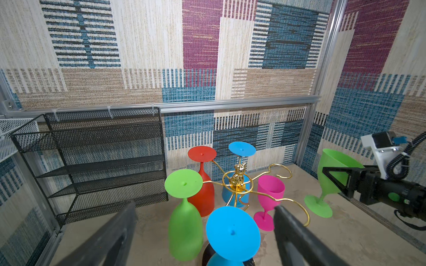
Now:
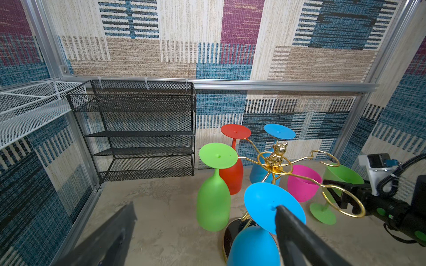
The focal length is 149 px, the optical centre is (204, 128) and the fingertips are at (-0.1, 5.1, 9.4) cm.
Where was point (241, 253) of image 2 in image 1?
out of view
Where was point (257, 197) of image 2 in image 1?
[218, 224]
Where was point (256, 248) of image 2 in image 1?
out of view
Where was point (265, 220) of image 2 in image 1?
[226, 248]
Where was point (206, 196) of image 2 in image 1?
[176, 225]
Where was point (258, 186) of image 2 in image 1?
[219, 212]
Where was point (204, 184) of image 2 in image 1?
[173, 213]
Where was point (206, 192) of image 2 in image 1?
[176, 221]
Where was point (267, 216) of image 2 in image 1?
[226, 243]
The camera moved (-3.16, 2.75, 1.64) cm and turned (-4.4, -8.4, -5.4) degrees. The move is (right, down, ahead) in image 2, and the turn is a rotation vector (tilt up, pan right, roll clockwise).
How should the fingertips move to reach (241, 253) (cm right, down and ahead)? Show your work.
Same point in image 1: out of view, so can't triangulate
Depth ~ 23.1 cm
Right of the camera ~ 5.8 cm
Down from the camera ~ 18.1 cm
Offset = (right, down, depth) - fingertips = (5.8, 18.1, 23.1) - (-0.1, 5.1, 9.4) = (5.9, 13.0, 13.7) cm
Between the fingers? no
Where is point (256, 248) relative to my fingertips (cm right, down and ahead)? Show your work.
Same point in image 1: out of view, so can't triangulate
Depth ~ 21.9 cm
Right of the camera ~ 7.7 cm
Down from the camera ~ 16.5 cm
Offset = (right, down, depth) - fingertips = (7.7, 16.5, 21.9) - (-0.1, 5.1, 9.4) = (7.8, 11.4, 12.5) cm
Between the fingers? no
